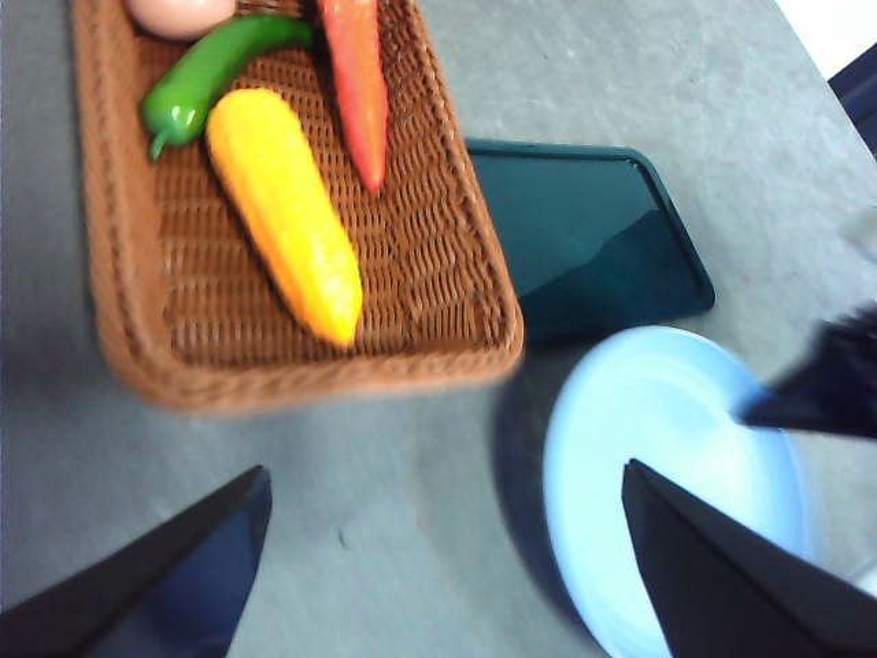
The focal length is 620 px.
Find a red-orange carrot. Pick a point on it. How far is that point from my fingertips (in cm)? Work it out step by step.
Where the fingertips would meet: pixel (454, 479), depth: about 12.3 cm
Red-orange carrot: pixel (346, 21), depth: about 36.9 cm
Forward = object depth - fingertip depth = 36.9 - 12.3 = 24.6 cm
Right of the fingertips: about -6.2 cm
Down from the fingertips: about -21.2 cm
Total distance = sqrt(forward^2 + right^2 + down^2) = sqrt(24.6^2 + (-6.2)^2 + (-21.2)^2) = 33.1 cm
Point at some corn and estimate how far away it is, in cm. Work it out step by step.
Pixel: (261, 151)
Edges: (234, 91), (342, 345)
Apparent span = sqrt((342 - 234)^2 + (345 - 91)^2) = 276 px
True span: about 13.8 cm
Depth = focal length * true span / apparent span = 620 * 13.8 / 276 = 31.0 cm
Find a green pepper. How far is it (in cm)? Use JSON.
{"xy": [174, 110], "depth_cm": 30.9}
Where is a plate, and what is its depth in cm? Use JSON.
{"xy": [652, 394], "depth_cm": 43.2}
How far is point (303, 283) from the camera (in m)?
0.297
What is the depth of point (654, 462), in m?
0.417
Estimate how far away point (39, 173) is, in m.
0.304
